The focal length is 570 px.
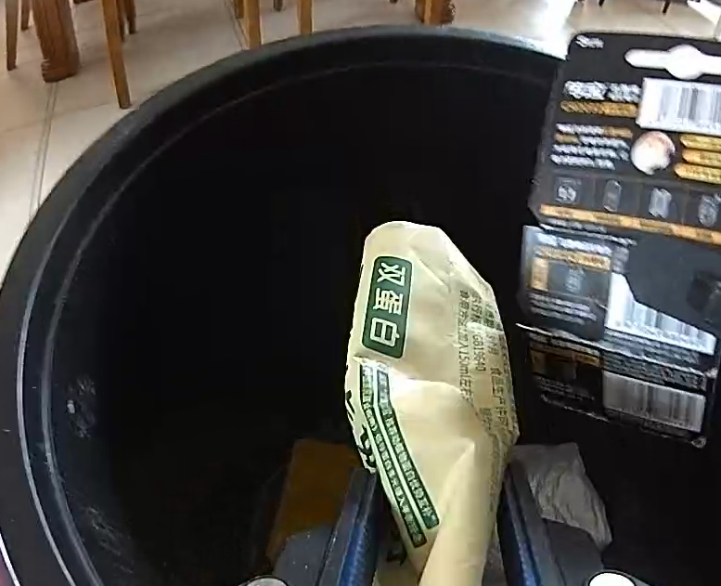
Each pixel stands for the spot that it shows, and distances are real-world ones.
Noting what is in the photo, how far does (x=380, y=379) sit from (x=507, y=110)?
0.168 meters

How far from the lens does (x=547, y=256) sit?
0.169 meters

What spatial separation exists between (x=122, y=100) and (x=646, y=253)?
5.381ft

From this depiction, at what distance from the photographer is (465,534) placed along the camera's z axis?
0.313ft

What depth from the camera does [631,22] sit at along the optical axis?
7.246 feet

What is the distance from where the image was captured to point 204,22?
1.845 metres

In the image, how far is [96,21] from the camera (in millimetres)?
1891

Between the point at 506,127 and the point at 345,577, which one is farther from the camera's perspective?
the point at 506,127

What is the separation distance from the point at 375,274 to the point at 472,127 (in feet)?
0.445

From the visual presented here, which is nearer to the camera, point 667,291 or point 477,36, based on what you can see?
point 667,291

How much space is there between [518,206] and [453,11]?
6.656 ft

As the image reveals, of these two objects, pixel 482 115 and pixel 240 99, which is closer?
pixel 240 99

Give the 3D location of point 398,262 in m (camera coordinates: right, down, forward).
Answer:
(0.009, -0.008, 0.142)

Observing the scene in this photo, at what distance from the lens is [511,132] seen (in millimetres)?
247

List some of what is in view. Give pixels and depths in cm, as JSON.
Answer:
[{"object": "black bin", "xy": [16, 394], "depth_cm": 11.5}]

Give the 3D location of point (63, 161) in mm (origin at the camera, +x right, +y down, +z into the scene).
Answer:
(-797, -361, 1357)

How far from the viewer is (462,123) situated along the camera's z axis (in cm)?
24.4

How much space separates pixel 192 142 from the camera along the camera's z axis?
0.633ft
